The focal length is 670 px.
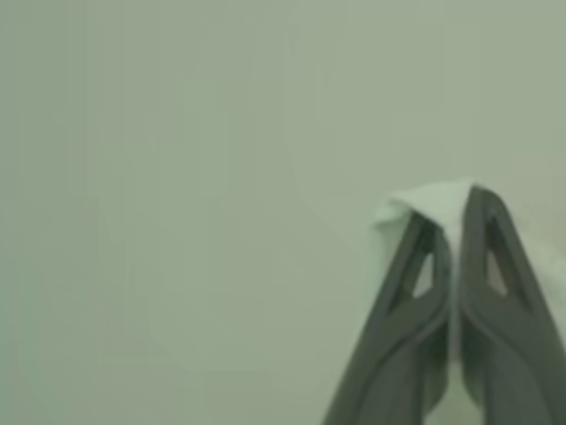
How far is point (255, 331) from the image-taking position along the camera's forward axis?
10.13 inches

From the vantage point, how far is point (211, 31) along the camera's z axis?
257 mm

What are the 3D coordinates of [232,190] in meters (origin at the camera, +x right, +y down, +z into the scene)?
(-0.017, -0.008, 0.257)

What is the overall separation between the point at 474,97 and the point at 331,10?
6.7cm

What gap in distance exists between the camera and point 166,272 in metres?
0.257

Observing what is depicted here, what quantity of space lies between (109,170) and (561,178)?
180 millimetres

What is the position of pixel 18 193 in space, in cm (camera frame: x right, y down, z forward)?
(-9.0, -0.7, 25.7)

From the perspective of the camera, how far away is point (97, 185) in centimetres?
25.7

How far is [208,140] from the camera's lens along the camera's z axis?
257 millimetres

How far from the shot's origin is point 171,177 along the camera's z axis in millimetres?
257

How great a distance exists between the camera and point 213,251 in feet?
0.844

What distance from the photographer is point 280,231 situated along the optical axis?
0.844 ft

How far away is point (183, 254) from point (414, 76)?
0.367ft

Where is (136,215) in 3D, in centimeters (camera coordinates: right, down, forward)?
(-5.1, 0.1, 25.7)

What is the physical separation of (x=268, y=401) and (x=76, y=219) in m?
0.096

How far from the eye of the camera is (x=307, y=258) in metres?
0.257

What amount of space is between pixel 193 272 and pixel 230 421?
0.189 feet

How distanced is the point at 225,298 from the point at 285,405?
0.154 ft
